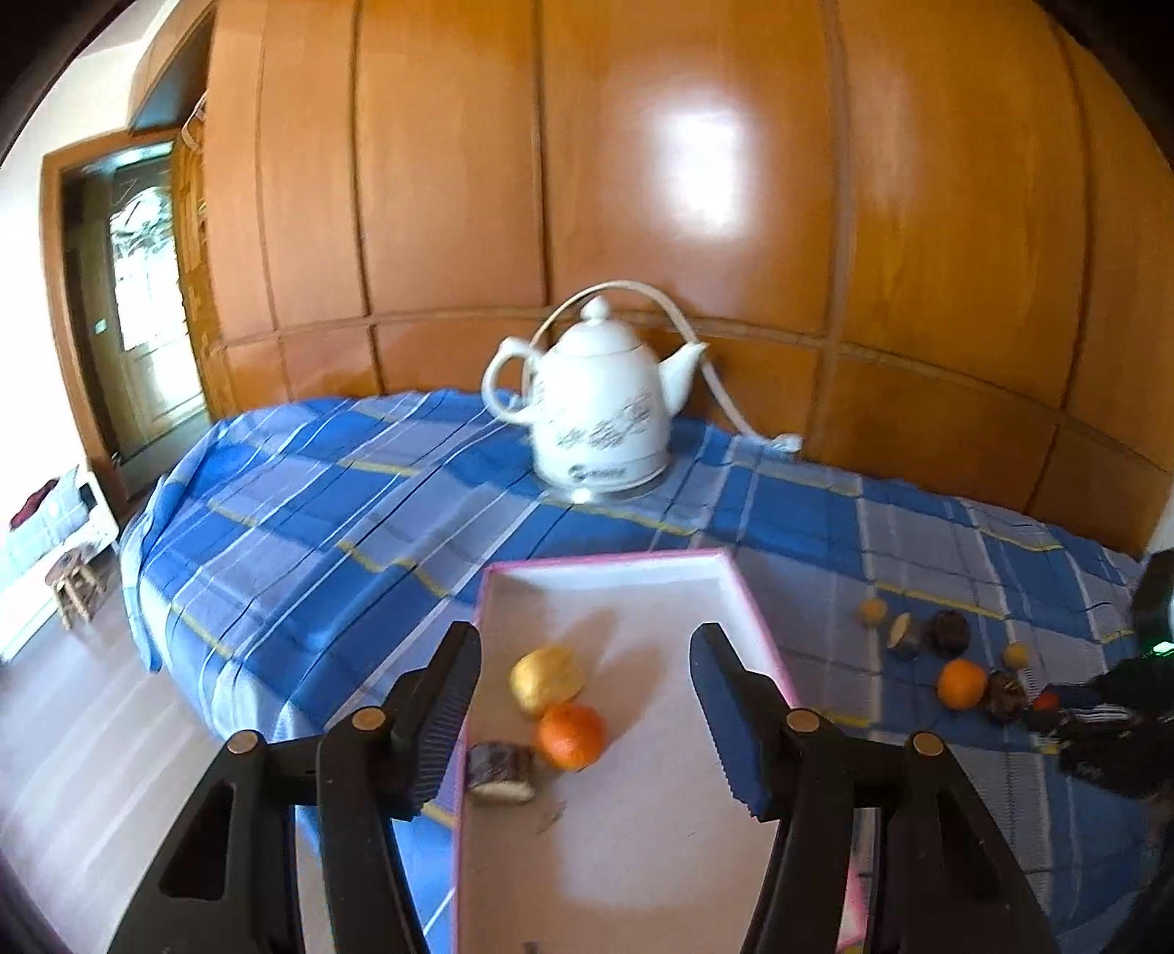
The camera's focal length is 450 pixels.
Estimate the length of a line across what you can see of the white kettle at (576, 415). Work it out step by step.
True span ≈ 18.3 cm
Opposite edges: (547, 481), (619, 321)
Span in the image = √((619 - 547)² + (481 - 321)²) = 175 px
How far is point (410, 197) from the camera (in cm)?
55.6
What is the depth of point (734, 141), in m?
0.372
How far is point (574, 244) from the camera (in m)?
0.526
